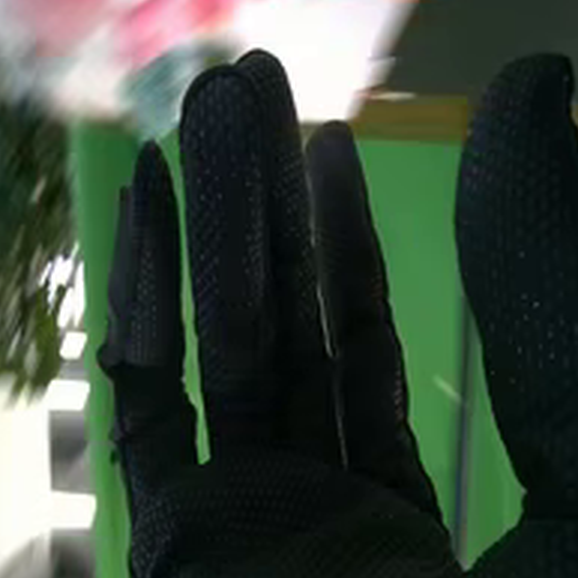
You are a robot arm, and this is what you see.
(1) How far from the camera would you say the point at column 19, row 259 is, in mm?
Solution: 2228 millimetres
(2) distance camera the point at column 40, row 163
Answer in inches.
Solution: 87.5 inches
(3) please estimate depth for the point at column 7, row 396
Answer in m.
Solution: 2.380 metres
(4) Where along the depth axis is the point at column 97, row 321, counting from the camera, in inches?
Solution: 50.8 inches
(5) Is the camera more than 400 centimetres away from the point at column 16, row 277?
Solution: no
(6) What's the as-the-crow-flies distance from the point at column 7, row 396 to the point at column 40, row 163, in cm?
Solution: 100.7 centimetres
